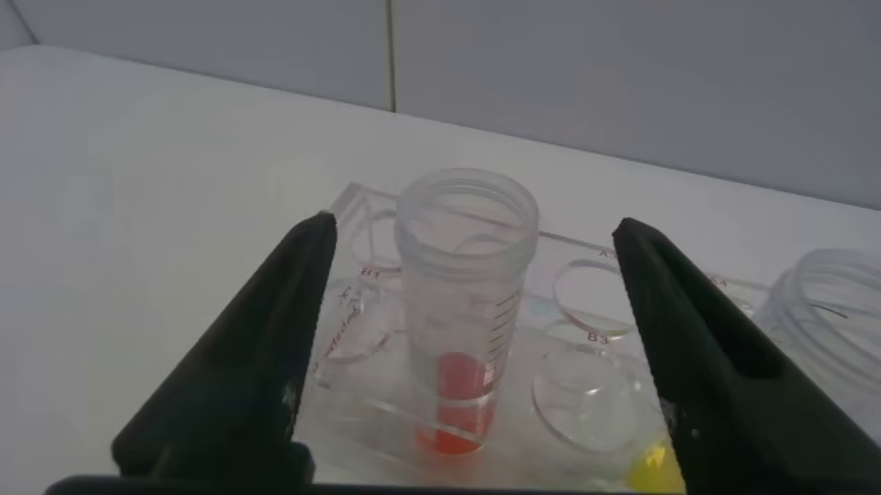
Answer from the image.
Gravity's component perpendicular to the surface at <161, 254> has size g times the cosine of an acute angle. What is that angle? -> 0 deg
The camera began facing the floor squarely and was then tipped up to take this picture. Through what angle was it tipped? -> 45 deg
